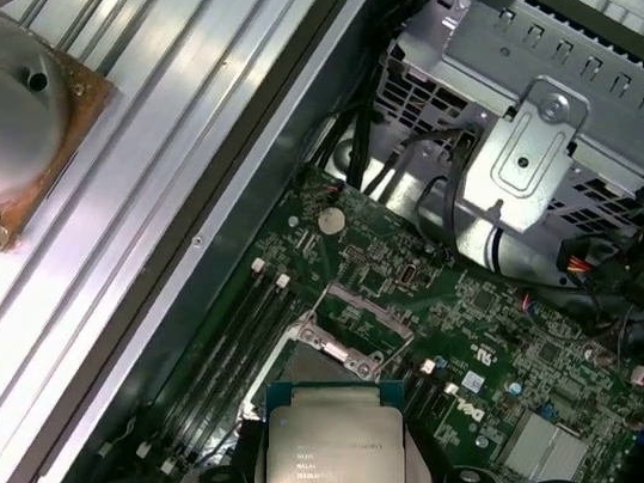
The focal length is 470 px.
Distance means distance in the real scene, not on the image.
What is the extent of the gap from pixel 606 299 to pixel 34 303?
1.403 ft

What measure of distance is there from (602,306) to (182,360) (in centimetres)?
30.4

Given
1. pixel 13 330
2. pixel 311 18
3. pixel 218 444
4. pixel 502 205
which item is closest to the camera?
pixel 311 18

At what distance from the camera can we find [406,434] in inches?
5.56

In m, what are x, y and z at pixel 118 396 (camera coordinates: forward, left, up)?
(0.196, 0.086, -0.065)

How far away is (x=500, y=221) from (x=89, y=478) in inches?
11.50

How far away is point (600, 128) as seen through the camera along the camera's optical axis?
10.62 inches

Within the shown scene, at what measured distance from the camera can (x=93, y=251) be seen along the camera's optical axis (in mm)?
365

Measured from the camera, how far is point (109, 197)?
369 millimetres

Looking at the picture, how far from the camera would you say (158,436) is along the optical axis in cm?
32.6

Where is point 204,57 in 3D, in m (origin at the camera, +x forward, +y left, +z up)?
(0.381, 0.095, 0.149)

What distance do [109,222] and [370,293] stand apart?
21.1 centimetres

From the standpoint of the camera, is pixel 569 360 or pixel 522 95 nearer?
pixel 522 95

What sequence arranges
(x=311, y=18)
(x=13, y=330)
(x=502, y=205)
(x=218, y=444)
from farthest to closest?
(x=13, y=330), (x=218, y=444), (x=502, y=205), (x=311, y=18)

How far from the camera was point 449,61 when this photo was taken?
0.274 metres

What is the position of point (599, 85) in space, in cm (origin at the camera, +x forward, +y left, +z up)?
(27.2, -15.8, 8.9)

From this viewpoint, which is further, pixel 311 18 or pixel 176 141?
pixel 176 141

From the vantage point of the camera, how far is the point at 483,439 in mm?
332

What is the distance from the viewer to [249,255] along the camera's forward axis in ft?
1.120

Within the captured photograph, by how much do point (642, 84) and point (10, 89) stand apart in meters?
0.396

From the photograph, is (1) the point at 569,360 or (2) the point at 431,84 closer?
(2) the point at 431,84

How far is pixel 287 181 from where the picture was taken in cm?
34.0

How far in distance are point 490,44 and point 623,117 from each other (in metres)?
0.085
